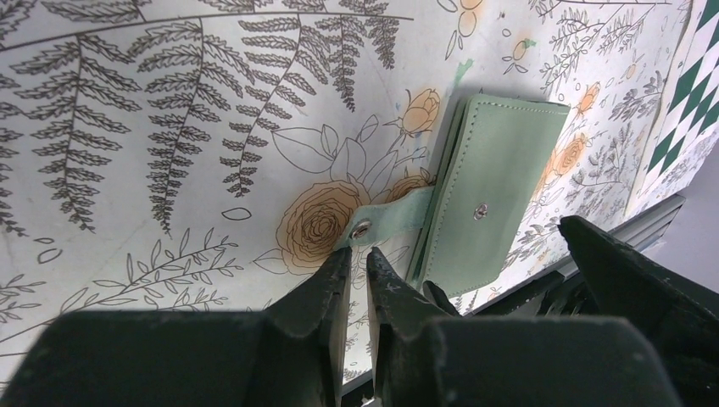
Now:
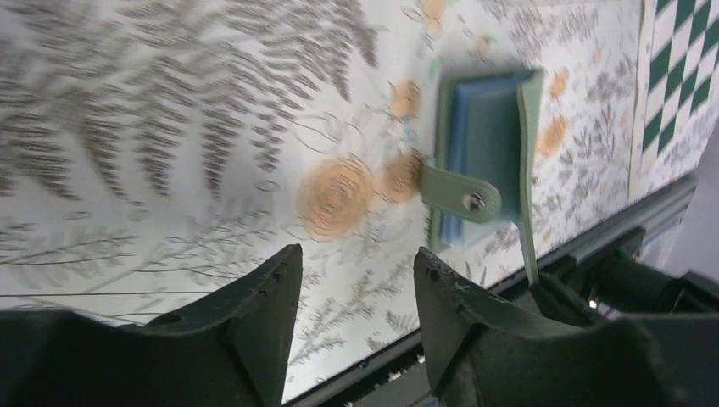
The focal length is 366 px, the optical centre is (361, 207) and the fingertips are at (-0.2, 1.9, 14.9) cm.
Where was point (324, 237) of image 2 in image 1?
[304, 270]
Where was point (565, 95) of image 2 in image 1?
[590, 111]
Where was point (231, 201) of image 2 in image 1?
[187, 233]
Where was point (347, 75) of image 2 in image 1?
[353, 75]
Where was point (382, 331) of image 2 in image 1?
[360, 361]
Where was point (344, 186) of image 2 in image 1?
[335, 211]
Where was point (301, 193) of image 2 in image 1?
[279, 221]
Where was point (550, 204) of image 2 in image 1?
[552, 225]
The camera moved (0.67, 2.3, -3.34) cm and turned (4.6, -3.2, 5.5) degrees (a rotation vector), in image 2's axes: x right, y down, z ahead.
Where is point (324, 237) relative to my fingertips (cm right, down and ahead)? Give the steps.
Match in image 1: (304, 270)
Lens distortion: small
With the camera's turn undone = (304, 270) rotated by (-4.6, 3.2, -5.5) degrees = (332, 304)
Disparity in y = 304 - 237 = 67 px
Pixels from centre = 304 - 207 = 97 px
Depth = (focal length * move down - pixels from centre * move ahead) / disparity = (366 * 2.3 - 97 * (-3.34)) / 67 = (841.8 - (-323.98)) / 67 = 1165.78 / 67 = 17.4 cm
Right of the camera = (x - centre x) * depth / focal length = (324 - 361) * 17.4 / 366 = -1.8 cm
Down from the camera = (y - centre y) * depth / focal length = (237 - 207) * 17.4 / 366 = 1.4 cm
Offset = (right, down, depth) - fingertips = (-1.8, 1.4, 17.4) - (-0.2, 1.9, 14.9) = (-1.6, -0.5, 2.5) cm
Between the fingers? no
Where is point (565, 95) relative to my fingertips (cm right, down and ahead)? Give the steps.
Match in image 1: (590, 111)
Lens distortion: small
With the camera's turn undone = (590, 111) rotated by (-4.6, 3.2, -5.5) degrees = (605, 116)
Disparity in x = 605 - 565 = 40 px
Pixels from centre = 605 - 361 = 244 px
Depth = (focal length * move right - pixels from centre * move ahead) / disparity = (366 * 0.67 - 244 * (-3.34)) / 40 = (245.22 - (-814.96)) / 40 = 1060.18 / 40 = 26.5 cm
Right of the camera ~ 14.9 cm
Down from the camera ~ -8.2 cm
Offset = (right, down, depth) - fingertips = (14.9, -8.2, 26.5) - (-0.2, 1.9, 14.9) = (15.1, -10.1, 11.6) cm
Between the fingers? no
